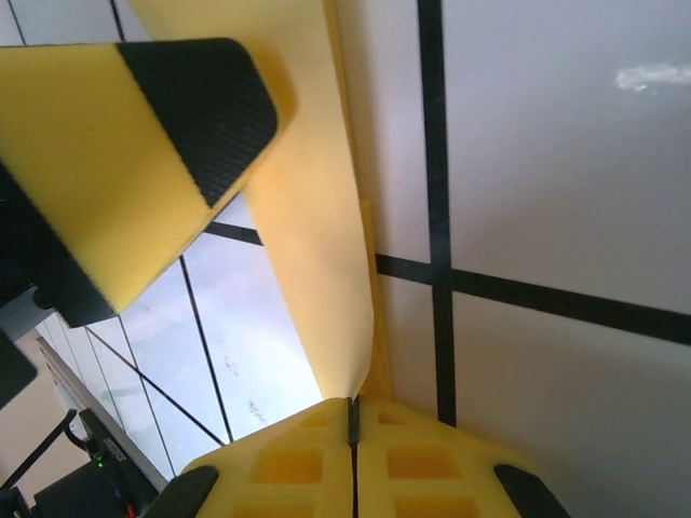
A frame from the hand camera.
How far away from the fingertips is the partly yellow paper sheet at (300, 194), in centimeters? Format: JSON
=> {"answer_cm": 5.0}
